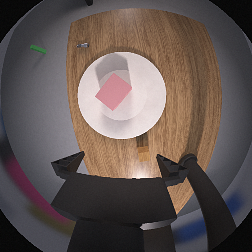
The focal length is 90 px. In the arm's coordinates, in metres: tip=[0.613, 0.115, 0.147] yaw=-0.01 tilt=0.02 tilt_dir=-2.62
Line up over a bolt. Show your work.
Bolt: pixel (85, 45)
Where the gripper would land: (124, 126)
Error right in the image ~ -0.120 m
Error up in the image ~ 0.247 m
Image right, in the arm's axes = (cos(yaw), sin(yaw)) = (cos(-0.01), sin(-0.01)) = (1.000, -0.010)
Image up, in the arm's axes = (-sin(yaw), cos(yaw)) = (0.010, 1.000)
Move = error right * image right + error up * image up = -0.120 * (1.000, -0.010) + 0.247 * (0.010, 1.000) = (-0.118, 0.248) m
New position = tip + move = (0.613, 0.115) + (-0.118, 0.248) = (0.495, 0.363) m
Length of the move = sqrt((-0.118)**2 + 0.248**2) = 0.275 m
Lined up before the move (within 0.02 m)? 0.275 >= 0.02, so no
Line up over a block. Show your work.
Block: pixel (113, 91)
Where the gripper would land: (124, 126)
Error right in the image ~ -0.022 m
Error up in the image ~ 0.091 m
Image right, in the arm's axes = (cos(yaw), sin(yaw)) = (cos(-0.01), sin(-0.01)) = (1.000, -0.010)
Image up, in the arm's axes = (-sin(yaw), cos(yaw)) = (0.010, 1.000)
Move = error right * image right + error up * image up = -0.022 * (1.000, -0.010) + 0.091 * (0.010, 1.000) = (-0.021, 0.091) m
New position = tip + move = (0.613, 0.115) + (-0.021, 0.091) = (0.592, 0.206) m
Length of the move = sqrt((-0.021)**2 + 0.091**2) = 0.093 m
Lined up before the move (within 0.02 m)? 0.093 >= 0.02, so no
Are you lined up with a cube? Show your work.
Cube: pixel (143, 154)
Where the gripper would land: (124, 126)
Error right in the image ~ 0.057 m
Error up in the image ~ -0.074 m
Image right, in the arm's axes = (cos(yaw), sin(yaw)) = (cos(-0.01), sin(-0.01)) = (1.000, -0.010)
Image up, in the arm's axes = (-sin(yaw), cos(yaw)) = (0.010, 1.000)
Move = error right * image right + error up * image up = 0.057 * (1.000, -0.010) + (-0.074) * (0.010, 1.000) = (0.056, -0.075) m
New position = tip + move = (0.613, 0.115) + (0.056, -0.075) = (0.669, 0.040) m
Length of the move = sqrt(0.056**2 + (-0.075)**2) = 0.094 m
Lined up (within 0.02 m)? 0.094 >= 0.02, so no
